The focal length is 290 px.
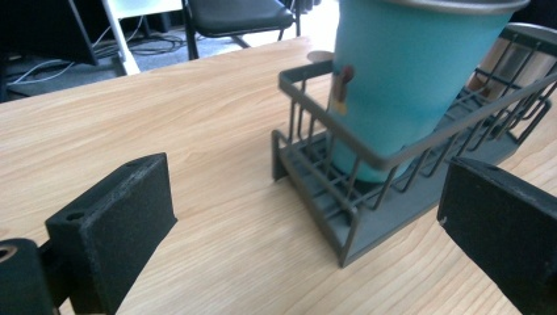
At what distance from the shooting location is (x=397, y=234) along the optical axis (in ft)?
0.717

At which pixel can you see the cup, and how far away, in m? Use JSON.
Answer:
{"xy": [401, 84], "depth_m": 0.134}

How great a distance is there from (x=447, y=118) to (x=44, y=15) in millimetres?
1681

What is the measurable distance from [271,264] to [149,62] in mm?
1730

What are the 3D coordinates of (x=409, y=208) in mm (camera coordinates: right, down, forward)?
(99, 38, 216)

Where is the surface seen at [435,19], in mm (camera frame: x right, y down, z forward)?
(61, -54, 110)

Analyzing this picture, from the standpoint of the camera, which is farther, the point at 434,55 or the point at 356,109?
the point at 356,109

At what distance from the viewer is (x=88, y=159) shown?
264 mm

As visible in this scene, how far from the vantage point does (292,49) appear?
449mm

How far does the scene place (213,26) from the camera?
973 millimetres

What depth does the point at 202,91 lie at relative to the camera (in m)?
0.354

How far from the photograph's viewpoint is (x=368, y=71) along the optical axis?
0.139 meters

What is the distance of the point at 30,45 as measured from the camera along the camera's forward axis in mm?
1424

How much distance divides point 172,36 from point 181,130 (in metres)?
1.867

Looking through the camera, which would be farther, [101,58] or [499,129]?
[101,58]

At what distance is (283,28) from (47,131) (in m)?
0.934

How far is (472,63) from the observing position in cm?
13.1

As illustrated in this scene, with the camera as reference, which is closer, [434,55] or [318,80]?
[434,55]
